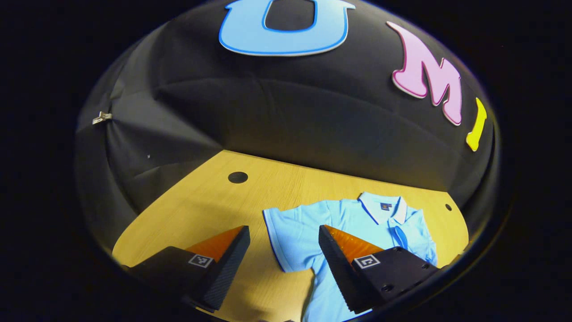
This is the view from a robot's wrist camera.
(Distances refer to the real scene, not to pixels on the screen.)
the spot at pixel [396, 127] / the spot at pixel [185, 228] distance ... 502 mm
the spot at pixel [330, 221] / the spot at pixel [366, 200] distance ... 137 mm
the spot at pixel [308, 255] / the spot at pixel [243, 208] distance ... 155 mm
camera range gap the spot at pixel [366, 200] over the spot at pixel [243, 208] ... 70 mm
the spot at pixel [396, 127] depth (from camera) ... 266 mm
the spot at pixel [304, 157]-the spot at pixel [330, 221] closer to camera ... The spot at pixel [330, 221]
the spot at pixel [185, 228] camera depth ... 180 mm
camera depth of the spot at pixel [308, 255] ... 183 mm
